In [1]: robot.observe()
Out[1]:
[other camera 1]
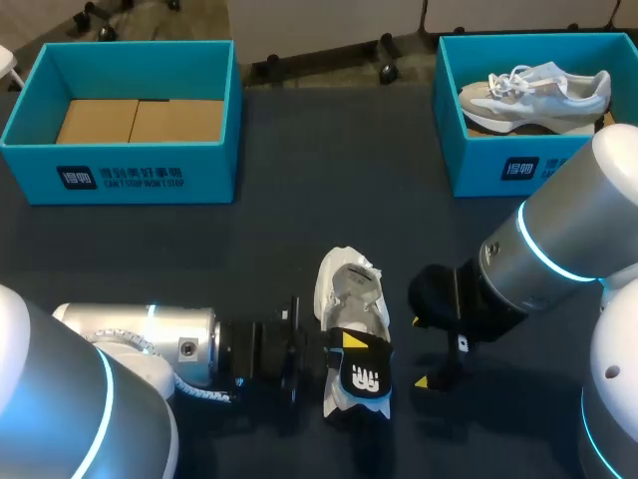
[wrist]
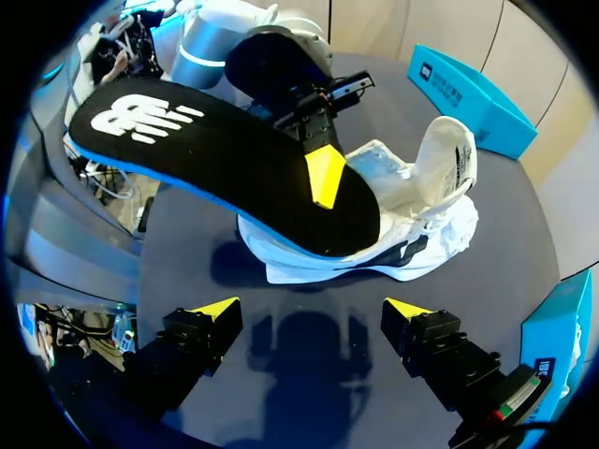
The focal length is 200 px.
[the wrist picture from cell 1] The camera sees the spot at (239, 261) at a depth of 226 millimeters.
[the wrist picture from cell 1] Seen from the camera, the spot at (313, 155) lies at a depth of 124 millimeters.
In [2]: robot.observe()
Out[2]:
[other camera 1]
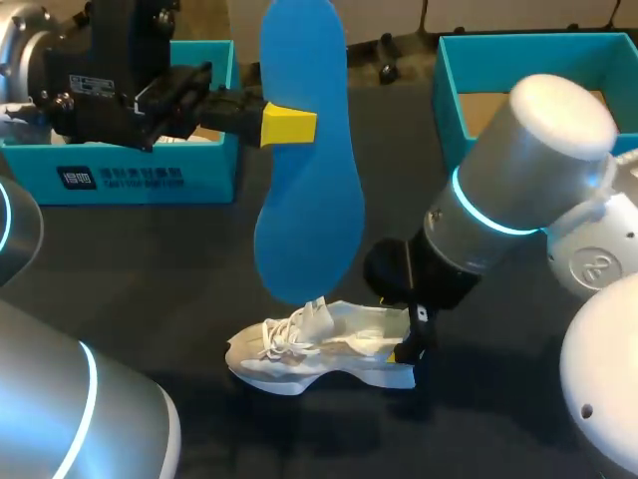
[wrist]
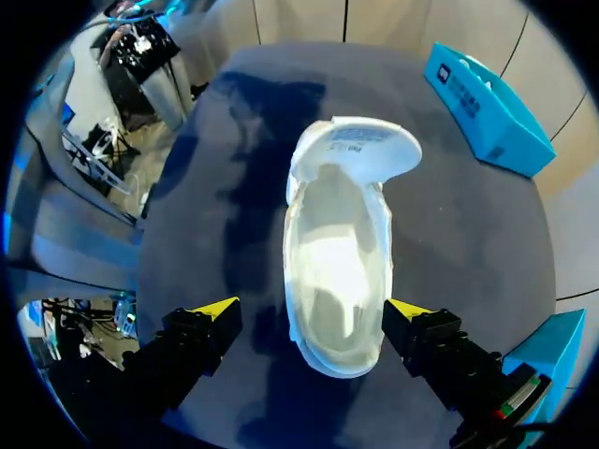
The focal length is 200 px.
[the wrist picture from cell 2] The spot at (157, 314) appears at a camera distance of 209 millimeters.
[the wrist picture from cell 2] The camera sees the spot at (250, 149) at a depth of 293 millimeters.
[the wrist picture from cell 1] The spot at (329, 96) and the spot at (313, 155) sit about 66 millimeters from each other.
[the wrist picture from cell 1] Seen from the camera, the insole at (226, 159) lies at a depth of 81 millimeters.
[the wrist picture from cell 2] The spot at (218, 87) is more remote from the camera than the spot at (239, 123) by 58 millimeters.
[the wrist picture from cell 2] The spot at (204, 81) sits 1445 millimeters from the camera.
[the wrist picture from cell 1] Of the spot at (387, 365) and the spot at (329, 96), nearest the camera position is the spot at (329, 96).
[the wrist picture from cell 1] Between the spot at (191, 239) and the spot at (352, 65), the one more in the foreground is the spot at (191, 239).
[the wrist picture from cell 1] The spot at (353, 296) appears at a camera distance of 210 millimeters.
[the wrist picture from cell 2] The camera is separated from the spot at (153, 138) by 1383 millimeters.
